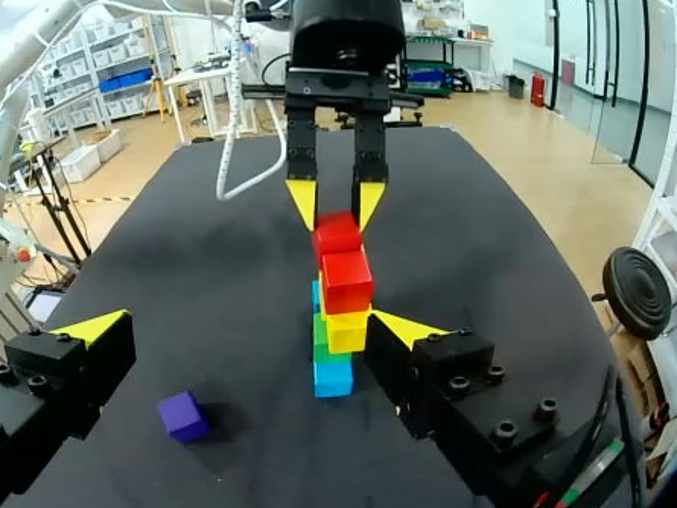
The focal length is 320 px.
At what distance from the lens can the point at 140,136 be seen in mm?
3027

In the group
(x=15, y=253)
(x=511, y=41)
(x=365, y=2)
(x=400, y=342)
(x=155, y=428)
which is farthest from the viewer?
(x=511, y=41)

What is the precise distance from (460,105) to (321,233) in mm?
3811

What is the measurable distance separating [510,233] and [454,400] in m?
0.420

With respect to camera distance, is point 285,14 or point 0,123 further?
point 0,123

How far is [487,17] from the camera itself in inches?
133.75

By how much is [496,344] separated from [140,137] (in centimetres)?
382.7

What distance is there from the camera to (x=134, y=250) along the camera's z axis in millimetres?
394

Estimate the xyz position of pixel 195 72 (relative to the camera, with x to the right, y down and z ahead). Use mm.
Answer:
(-1017, -1347, 1932)

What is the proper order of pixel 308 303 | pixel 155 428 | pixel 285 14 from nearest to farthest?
pixel 285 14 → pixel 155 428 → pixel 308 303

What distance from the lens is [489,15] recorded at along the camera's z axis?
3380 mm

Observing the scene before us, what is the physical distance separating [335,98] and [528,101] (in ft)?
15.897

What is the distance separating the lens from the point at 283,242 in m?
0.412

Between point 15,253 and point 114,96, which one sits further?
point 114,96

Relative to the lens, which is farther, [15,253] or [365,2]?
[15,253]

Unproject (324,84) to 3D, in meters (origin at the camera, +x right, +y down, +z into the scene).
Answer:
(-0.005, -0.116, 0.201)

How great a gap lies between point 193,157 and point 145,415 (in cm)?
55.9

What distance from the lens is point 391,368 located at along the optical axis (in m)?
0.094

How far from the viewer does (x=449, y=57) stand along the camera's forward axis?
3599 mm

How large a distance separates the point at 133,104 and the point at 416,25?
168.09 inches

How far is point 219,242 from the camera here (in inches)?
16.18

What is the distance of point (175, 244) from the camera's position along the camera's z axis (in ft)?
1.339

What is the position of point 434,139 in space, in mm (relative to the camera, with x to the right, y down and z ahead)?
(220, -239, 655)
